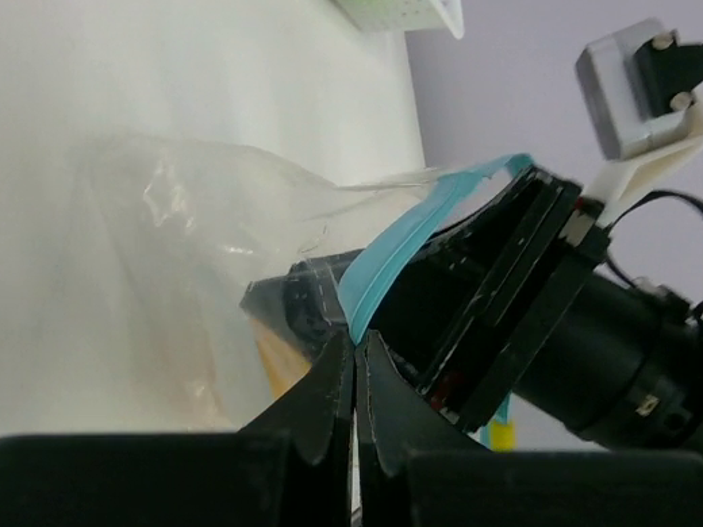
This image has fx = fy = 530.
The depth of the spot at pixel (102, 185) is 26.0 centimeters.
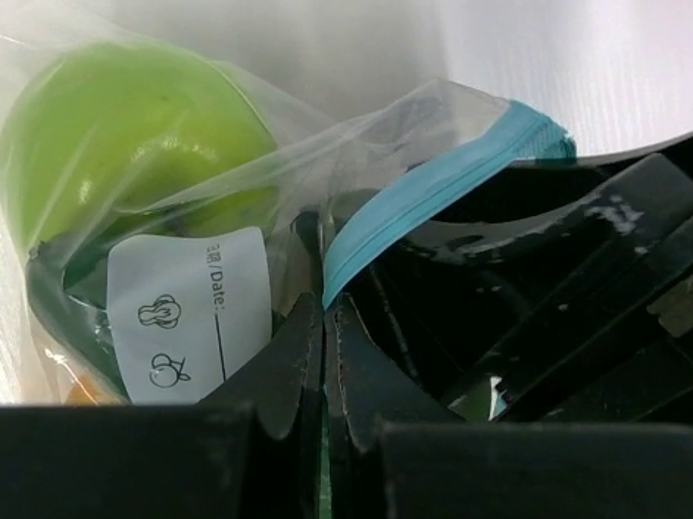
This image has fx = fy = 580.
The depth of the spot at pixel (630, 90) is 26.2 centimeters.
